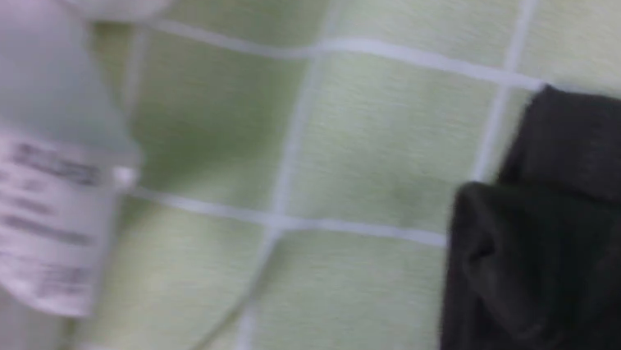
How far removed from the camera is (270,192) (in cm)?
16.0

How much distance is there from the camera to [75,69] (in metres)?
0.120

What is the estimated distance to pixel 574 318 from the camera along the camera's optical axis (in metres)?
0.159

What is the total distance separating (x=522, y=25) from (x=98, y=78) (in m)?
0.093

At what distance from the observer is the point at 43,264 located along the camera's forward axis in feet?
0.400

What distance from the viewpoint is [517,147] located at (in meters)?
0.166

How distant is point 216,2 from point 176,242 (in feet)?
0.184

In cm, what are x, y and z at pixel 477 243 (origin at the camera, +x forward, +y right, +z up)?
(16.1, 3.6, -1.5)

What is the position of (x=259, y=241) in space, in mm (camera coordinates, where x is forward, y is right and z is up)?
(160, -11, -14)

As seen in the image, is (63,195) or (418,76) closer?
(63,195)

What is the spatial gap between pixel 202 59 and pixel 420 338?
3.22 inches

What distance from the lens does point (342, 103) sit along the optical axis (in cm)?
15.8

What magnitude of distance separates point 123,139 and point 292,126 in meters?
0.042

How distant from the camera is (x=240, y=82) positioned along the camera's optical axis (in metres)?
0.173

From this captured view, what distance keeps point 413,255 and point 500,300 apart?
0.072ft

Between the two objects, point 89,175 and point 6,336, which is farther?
point 6,336

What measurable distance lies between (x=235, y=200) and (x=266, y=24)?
1.63 inches

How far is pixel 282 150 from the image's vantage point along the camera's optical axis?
161mm

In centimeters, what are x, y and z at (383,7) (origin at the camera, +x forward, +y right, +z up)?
(15.7, 1.5, 3.5)

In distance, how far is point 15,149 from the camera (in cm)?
12.1

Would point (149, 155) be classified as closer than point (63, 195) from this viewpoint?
No
